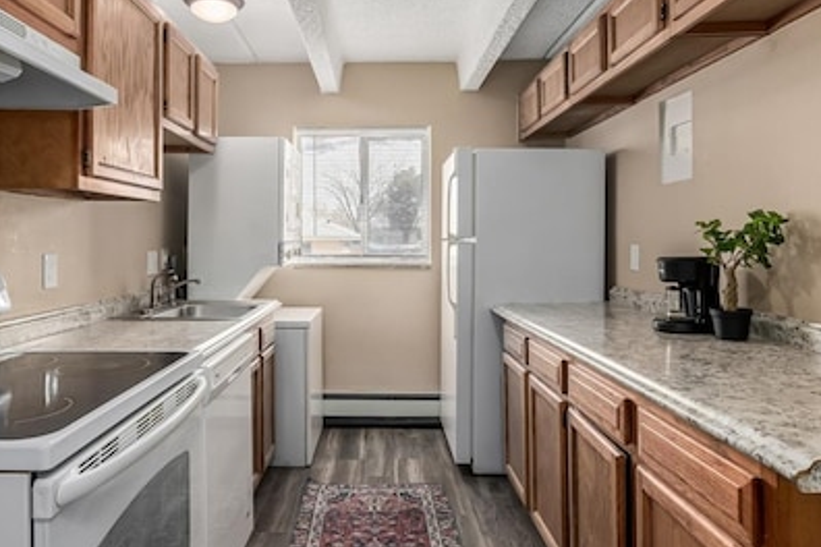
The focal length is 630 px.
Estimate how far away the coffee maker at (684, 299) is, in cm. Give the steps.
Endpoints: (685, 255), (685, 334)
True size ~ 26.5 cm
Size in pixels = 334 - 255 = 79 px
Distance = focal length * true size / size in pixels = 630 * 26.5 / 79 = 211.3 cm
